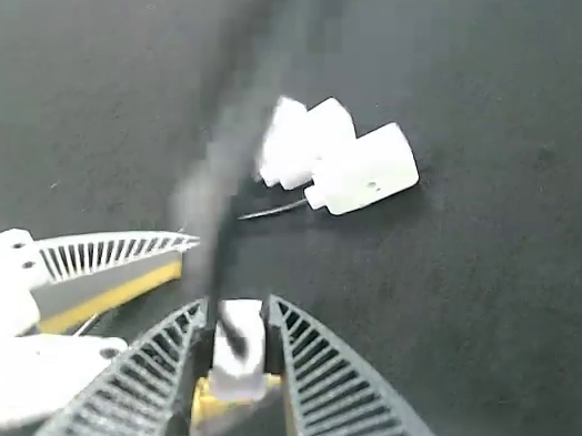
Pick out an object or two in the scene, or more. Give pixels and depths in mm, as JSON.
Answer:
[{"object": "held plug", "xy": [239, 353], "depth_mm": 121}]

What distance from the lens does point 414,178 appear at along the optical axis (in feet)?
0.774

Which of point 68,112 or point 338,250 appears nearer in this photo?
point 338,250

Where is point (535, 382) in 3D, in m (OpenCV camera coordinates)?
(0.092, 0.062, 0.196)

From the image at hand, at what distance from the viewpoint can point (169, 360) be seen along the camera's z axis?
101 millimetres

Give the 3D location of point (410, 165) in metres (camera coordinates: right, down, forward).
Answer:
(0.053, -0.023, 0.230)

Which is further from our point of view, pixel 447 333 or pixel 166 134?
pixel 166 134

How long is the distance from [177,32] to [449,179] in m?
0.225

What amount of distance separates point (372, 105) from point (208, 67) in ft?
0.391

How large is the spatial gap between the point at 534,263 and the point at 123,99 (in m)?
0.270

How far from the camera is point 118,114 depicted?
337 millimetres

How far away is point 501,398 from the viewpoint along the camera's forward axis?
197mm

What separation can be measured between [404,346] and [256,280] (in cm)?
7.7

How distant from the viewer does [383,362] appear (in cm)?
21.5

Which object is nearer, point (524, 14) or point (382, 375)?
point (382, 375)

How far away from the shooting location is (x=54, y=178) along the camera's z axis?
0.327 m

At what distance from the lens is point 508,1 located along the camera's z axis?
0.927 feet

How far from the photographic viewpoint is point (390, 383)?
0.690ft
